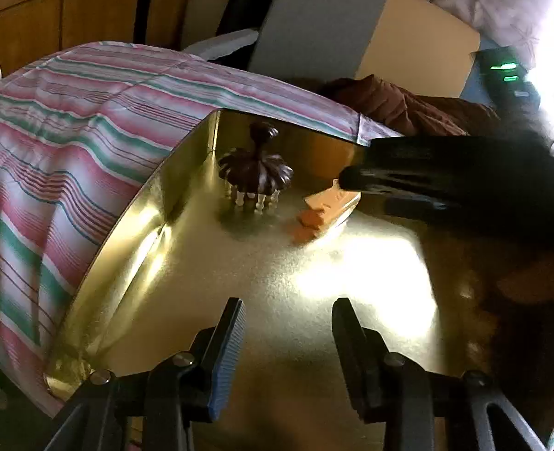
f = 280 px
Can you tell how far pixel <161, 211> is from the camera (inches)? That's 8.0 inches.
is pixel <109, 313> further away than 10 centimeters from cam yes
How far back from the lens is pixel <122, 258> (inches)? 6.3 inches or so.
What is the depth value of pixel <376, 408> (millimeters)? Close to 62 millimeters.
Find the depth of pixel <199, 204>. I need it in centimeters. It's roughly 23.8 centimeters from the lens.
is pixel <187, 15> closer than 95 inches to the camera yes
